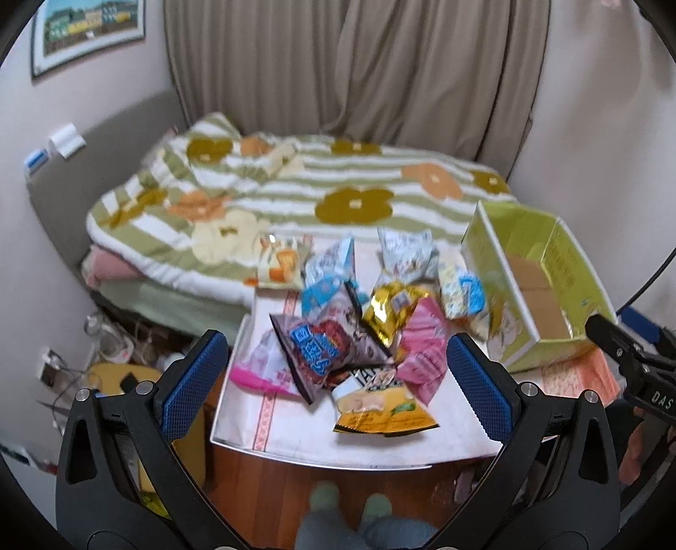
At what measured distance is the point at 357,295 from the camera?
13.58 inches

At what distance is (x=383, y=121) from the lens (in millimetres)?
1337

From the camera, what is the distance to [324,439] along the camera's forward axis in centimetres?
27.6

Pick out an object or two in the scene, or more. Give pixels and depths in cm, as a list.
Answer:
- green-striped flowered quilt (296,186): 102.7 cm
- white cloth-covered table (296,436): 27.6 cm

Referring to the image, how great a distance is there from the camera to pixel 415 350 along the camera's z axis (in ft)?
0.966

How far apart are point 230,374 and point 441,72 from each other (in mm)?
1531

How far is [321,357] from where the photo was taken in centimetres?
26.9

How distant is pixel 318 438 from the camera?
0.907 feet

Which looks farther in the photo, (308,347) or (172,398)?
(308,347)

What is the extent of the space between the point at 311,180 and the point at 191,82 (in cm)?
111.2

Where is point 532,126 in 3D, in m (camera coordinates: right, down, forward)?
(1.162, -0.798, 1.076)

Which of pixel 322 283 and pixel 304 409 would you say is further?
pixel 322 283

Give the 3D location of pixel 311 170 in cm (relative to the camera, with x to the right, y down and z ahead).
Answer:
(-12.4, -40.6, 113.3)

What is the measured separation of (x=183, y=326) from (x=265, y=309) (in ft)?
1.849

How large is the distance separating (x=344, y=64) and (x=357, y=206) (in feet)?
2.650

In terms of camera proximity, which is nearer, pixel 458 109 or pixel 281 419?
pixel 281 419

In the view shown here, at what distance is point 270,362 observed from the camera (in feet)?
1.002

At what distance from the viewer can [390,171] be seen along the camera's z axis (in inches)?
43.14
